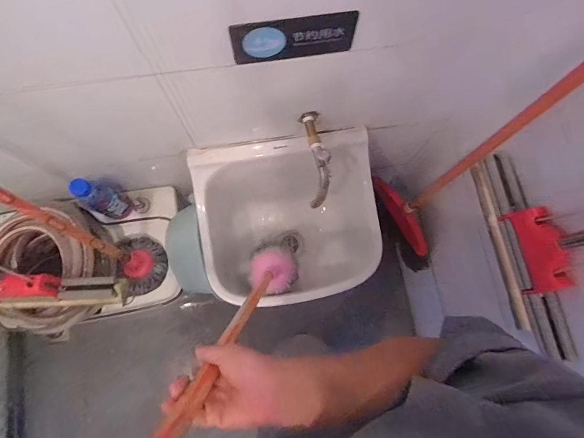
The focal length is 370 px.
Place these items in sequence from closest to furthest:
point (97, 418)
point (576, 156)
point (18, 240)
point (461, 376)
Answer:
point (461, 376), point (576, 156), point (18, 240), point (97, 418)

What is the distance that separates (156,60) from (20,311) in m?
0.614

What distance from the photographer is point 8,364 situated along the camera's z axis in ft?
3.905

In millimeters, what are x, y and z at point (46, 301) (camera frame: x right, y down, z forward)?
(-534, 181, 805)

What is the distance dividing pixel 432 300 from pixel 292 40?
87.8cm

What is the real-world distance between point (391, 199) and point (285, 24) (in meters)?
0.683

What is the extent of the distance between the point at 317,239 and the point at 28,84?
0.733 m

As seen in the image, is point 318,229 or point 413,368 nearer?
point 413,368

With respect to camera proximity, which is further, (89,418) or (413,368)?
(89,418)

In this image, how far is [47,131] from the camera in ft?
2.302

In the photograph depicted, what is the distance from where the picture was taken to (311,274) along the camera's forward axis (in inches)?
42.46

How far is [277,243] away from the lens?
1108 mm

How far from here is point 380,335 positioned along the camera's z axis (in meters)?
1.234

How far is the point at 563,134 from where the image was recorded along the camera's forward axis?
1.885 ft

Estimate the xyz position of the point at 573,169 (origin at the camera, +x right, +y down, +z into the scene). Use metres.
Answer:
(0.444, -0.078, 0.585)

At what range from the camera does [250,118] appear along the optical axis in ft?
2.713

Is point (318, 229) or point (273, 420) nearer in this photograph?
point (273, 420)

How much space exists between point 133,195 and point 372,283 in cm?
79.5

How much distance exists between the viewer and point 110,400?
1.301 m

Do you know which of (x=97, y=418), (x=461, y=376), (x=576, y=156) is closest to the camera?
(x=461, y=376)

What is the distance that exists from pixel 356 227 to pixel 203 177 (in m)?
0.405

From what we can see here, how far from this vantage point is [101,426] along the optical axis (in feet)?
4.228

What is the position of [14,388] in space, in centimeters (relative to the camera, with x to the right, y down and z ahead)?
(-90.0, 54.9, 120.0)
